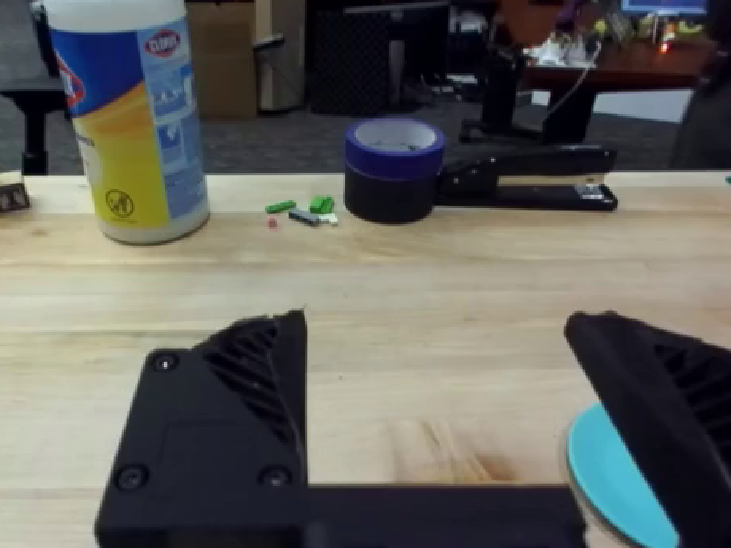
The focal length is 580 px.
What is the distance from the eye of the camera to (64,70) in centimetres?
44.2

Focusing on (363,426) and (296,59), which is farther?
(296,59)

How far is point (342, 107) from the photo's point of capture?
126.13 inches

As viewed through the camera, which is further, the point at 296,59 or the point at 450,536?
the point at 296,59

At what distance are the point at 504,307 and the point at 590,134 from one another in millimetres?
2841

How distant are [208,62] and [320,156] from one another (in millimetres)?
801

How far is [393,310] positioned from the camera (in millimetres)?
469

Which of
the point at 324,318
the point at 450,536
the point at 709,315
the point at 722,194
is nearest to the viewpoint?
the point at 450,536

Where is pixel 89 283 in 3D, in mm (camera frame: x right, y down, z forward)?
(-235, 8, 473)

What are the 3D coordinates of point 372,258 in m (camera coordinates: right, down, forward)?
(0.006, -0.014, 0.530)

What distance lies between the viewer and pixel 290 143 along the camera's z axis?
113.41 inches

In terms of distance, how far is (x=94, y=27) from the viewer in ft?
1.345

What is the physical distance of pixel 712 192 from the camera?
66.7cm

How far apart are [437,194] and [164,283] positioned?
29.4cm

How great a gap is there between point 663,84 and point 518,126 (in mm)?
1545

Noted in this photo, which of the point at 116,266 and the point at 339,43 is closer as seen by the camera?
the point at 116,266

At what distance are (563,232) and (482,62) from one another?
3091mm

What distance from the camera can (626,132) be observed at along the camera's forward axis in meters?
3.073

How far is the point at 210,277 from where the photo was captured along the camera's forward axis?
49.0 cm

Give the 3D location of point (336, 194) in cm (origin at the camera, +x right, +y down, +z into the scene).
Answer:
(-3.2, -8.5, 62.3)

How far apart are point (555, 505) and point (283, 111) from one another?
3.308 metres

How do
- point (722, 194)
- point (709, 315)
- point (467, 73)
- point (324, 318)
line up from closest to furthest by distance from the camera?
point (324, 318) → point (709, 315) → point (722, 194) → point (467, 73)

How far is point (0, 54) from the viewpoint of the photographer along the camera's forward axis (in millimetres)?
3937
